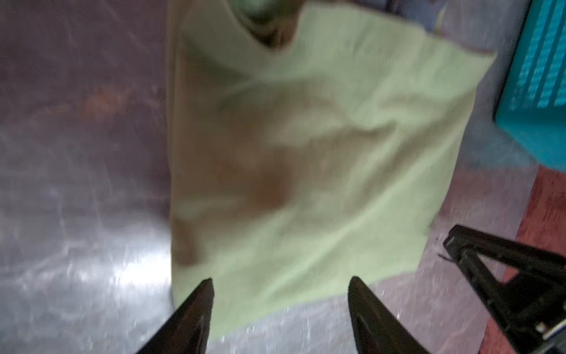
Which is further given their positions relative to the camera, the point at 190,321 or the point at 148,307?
the point at 148,307

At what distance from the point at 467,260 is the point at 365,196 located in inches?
4.61

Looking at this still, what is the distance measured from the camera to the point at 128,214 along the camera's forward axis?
11.5cm

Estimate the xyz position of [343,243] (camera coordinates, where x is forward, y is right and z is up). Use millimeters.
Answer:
(153, 48, -49)

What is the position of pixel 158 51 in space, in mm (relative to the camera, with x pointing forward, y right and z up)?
(109, -67, 64)

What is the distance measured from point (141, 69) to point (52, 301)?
0.13m

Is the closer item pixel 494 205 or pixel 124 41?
pixel 124 41

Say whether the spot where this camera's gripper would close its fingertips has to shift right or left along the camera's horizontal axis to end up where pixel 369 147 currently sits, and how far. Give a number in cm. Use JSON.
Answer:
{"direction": "right", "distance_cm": 6.3}

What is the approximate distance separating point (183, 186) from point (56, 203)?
0.06 m

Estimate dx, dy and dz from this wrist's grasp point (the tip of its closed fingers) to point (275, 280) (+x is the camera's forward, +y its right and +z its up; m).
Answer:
(0.040, -0.003, -0.014)

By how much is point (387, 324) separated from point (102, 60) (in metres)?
0.16

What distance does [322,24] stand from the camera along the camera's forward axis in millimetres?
103

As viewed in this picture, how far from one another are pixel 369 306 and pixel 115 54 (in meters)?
0.16

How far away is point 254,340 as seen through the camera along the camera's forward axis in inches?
6.74

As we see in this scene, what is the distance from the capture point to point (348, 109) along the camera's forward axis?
0.428 ft

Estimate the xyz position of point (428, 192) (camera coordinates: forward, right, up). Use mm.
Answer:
(182, 135, -14)

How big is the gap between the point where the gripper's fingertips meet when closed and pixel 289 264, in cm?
4.2

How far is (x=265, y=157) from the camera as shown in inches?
4.80

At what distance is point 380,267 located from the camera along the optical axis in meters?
0.18

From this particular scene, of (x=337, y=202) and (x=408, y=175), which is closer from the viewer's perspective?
(x=337, y=202)

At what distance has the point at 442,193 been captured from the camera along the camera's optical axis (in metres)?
0.19

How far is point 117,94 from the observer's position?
10.4 cm

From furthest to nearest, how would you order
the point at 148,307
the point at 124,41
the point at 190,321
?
the point at 148,307 > the point at 124,41 > the point at 190,321

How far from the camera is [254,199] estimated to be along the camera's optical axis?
0.12 metres

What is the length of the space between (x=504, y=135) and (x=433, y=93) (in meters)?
0.30

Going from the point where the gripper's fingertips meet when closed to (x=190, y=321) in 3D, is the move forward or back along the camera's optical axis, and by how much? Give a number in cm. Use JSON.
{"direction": "back", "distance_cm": 2.2}

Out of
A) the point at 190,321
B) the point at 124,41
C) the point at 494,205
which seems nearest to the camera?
the point at 190,321
